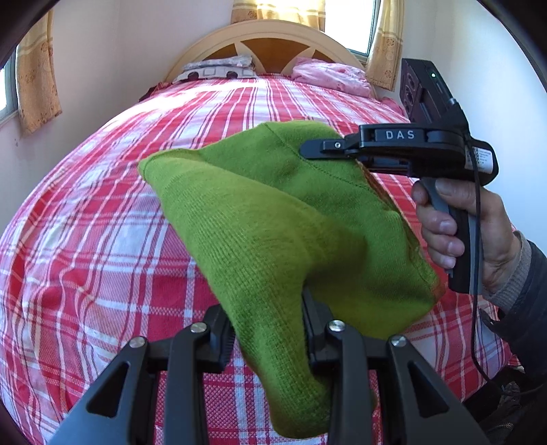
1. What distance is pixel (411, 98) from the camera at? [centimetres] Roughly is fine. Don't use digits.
Thirteen centimetres.
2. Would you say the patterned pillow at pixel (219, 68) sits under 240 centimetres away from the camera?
Yes.
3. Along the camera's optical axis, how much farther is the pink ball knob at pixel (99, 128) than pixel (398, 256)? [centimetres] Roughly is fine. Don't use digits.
Not in this picture.
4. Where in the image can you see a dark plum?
Not in this picture.
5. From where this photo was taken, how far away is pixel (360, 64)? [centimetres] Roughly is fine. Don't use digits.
One hundred twenty-four centimetres.
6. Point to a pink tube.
Not visible.
